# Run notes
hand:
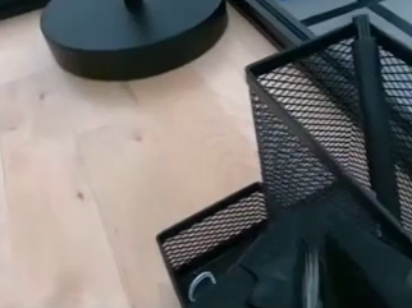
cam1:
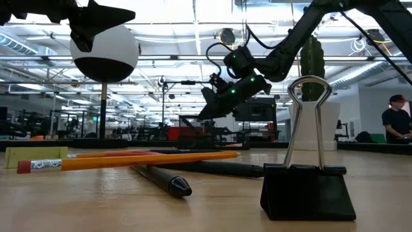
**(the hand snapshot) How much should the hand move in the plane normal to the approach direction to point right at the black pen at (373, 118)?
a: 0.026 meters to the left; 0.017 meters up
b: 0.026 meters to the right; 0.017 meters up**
b

